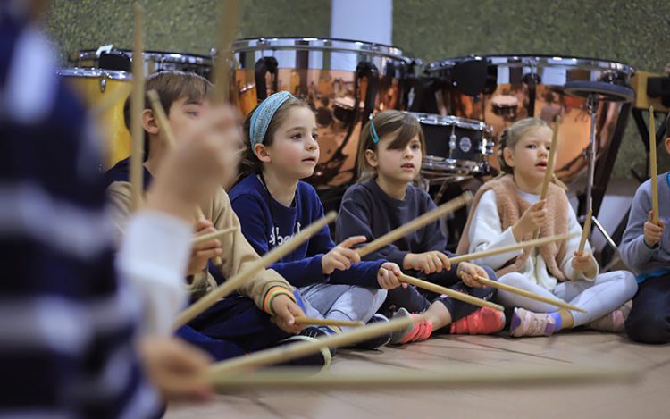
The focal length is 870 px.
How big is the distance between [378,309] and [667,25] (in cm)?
300

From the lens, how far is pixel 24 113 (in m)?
0.37

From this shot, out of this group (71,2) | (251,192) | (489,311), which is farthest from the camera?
(71,2)

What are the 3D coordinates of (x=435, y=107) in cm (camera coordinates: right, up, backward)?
(40, 41, -352)

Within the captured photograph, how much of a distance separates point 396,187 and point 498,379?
1798 millimetres

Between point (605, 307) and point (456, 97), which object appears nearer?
point (605, 307)

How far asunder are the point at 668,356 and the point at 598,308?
321 millimetres

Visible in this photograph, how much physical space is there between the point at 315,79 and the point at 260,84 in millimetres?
195

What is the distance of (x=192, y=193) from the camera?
1.73 feet

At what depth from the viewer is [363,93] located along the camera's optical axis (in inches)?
124

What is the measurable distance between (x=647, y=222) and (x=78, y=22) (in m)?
2.62

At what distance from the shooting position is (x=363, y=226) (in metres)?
2.18

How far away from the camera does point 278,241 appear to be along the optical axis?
192 centimetres

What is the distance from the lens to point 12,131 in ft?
1.22

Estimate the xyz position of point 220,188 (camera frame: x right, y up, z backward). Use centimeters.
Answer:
(-22, 4, -170)

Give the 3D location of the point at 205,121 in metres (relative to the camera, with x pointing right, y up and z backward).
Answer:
(-0.08, 0.05, -0.52)

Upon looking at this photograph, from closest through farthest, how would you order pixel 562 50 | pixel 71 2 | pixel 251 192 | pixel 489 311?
pixel 251 192, pixel 489 311, pixel 71 2, pixel 562 50

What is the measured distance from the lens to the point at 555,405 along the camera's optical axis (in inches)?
57.1

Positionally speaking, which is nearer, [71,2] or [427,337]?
[427,337]

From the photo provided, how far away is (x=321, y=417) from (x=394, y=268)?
65 centimetres

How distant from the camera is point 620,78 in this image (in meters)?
3.29

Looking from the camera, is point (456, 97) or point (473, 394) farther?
point (456, 97)

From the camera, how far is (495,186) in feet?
8.33
